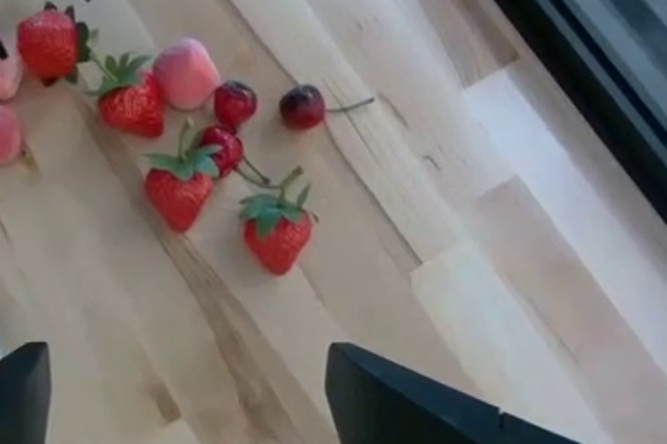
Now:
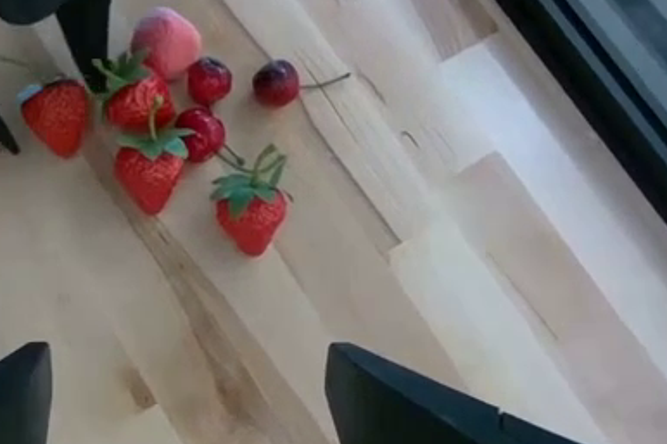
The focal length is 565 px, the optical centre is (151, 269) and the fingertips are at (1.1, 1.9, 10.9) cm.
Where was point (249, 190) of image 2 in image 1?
[276, 211]
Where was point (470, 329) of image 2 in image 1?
[490, 347]
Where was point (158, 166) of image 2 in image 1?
[188, 186]
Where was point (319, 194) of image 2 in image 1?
[343, 215]
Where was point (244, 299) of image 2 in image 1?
[268, 316]
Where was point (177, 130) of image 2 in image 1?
[203, 149]
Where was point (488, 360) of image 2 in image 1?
[507, 377]
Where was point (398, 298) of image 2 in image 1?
[419, 317]
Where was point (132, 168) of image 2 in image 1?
[162, 188]
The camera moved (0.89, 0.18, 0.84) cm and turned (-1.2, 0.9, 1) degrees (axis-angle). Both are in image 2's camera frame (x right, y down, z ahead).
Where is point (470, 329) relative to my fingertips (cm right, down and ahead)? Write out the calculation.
In image 1: (490, 347)
Lens distortion: small
With the camera's turn undone = (490, 347) rotated by (1.2, -0.9, -1) degrees = (478, 329)
Disparity in x = 478 - 470 = 8 px, too small to triangulate
Depth ~ 27.4 cm
Right of the camera ~ 15.7 cm
Down from the camera ~ 2.9 cm
Offset = (right, down, depth) - fingertips = (15.7, 2.9, 27.4) - (1.1, 1.9, 10.9) = (14.6, 1.0, 16.5) cm
If I closed now, would that point be between the fingertips? no
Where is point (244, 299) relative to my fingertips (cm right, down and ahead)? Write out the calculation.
In image 1: (268, 316)
Lens distortion: small
With the camera's turn undone = (268, 316) rotated by (1.2, -0.9, -1) degrees = (259, 302)
Disparity in x = 259 - 244 = 15 px
Pixels from centre = 259 - 151 = 108 px
Depth = (focal length * move right - pixels from centre * move ahead) / disparity = (565 * 0.89 - 108 * 0.84) / 15 = (502.85 - 90.72) / 15 = 412.13 / 15 = 27.5 cm
Right of the camera = (x - centre x) * depth / focal length = (244 - 151) * 27.5 / 565 = 4.5 cm
Down from the camera = (y - centre y) * depth / focal length = (299 - 269) * 27.5 / 565 = 1.5 cm
Offset = (right, down, depth) - fingertips = (4.5, 1.5, 27.5) - (1.1, 1.9, 10.9) = (3.4, -0.4, 16.6) cm
If I closed now, would that point be between the fingertips? no
